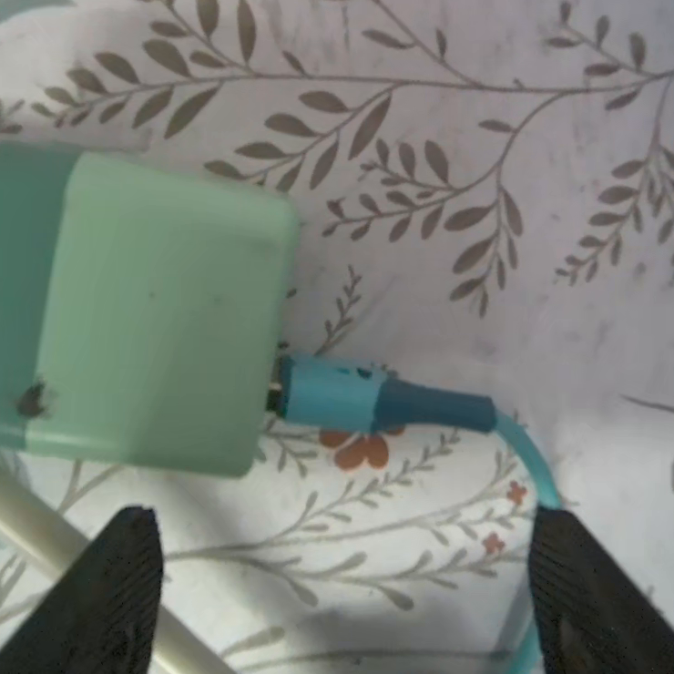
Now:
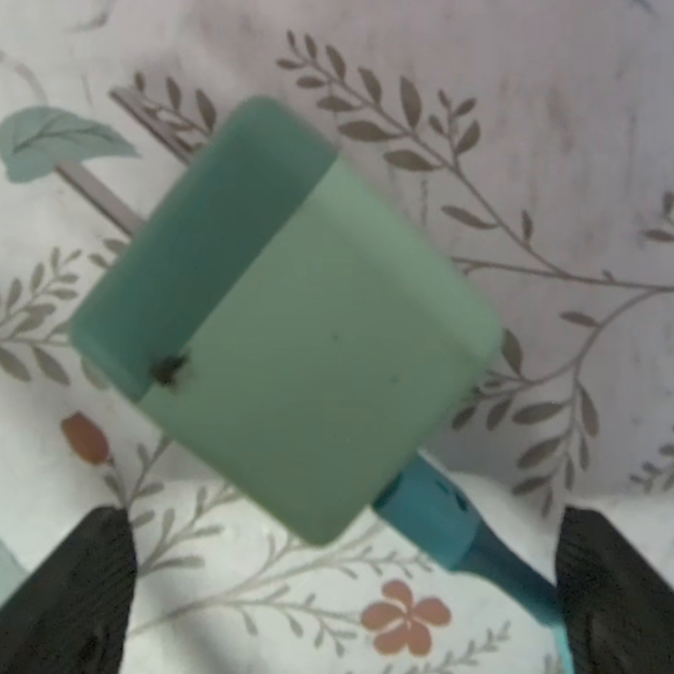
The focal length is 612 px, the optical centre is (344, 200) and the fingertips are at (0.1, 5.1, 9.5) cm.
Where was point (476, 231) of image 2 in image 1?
[395, 52]
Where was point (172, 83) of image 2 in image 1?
out of view
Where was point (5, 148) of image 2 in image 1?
out of view
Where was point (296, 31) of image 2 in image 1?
out of view
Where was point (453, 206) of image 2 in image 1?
[372, 30]
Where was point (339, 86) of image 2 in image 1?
out of view
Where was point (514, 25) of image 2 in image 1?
out of view
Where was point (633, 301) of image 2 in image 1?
[542, 106]
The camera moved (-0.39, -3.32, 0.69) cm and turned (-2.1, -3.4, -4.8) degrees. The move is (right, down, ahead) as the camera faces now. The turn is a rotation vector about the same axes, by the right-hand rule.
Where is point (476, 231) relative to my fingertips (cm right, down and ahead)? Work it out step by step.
Match in image 1: (395, 52)
Lens distortion: small
Without the rotation = (395, 52) rotated by (2.1, 3.4, 4.8) degrees = (446, 33)
Parallax in y = 33 − 231 = -198 px
Pixels from centre = 33 − 200 = -167 px
Depth = (focal length × move down − pixels from centre × move ahead) / parallax = (612 × (-3.32) − (-167) × 0.69) / (-198) = (-2031.84 − (-115.23)) / (-198) = -1916.61 / (-198) = 9.7 cm
Right of the camera = (x − centre x) × depth / focal length = (476 − 344) × 9.7 / 612 = 2.1 cm
Down from the camera = (y − centre y) × depth / focal length = (231 − 200) × 9.7 / 612 = 0.5 cm
From the fingertips = (right, down, depth) − fingertips = (2.1, 0.5, 9.7) − (0.1, 5.1, 9.5) = (2.0, -4.6, 0.2) cm
If I closed now, would that point be between the fingertips? no
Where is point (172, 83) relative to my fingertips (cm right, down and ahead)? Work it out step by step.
Match in image 1: out of view, so can't triangulate
Depth by eye ≈ 10.2 cm
Right of the camera ≈ -2.9 cm
Down from the camera ≈ -1.8 cm
From the fingertips = (right, down, depth) − fingertips = (-2.9, -1.8, 10.2) − (0.1, 5.1, 9.5) = (-3.0, -6.9, 0.7) cm
If I closed now, would that point be between the fingertips? no
